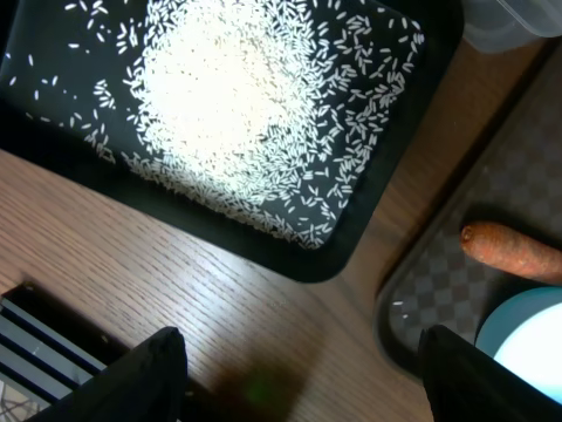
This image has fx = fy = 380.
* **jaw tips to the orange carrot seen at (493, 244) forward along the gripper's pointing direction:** 13 cm
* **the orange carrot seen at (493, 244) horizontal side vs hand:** Right
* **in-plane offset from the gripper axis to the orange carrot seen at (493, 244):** 12 cm right and 5 cm down
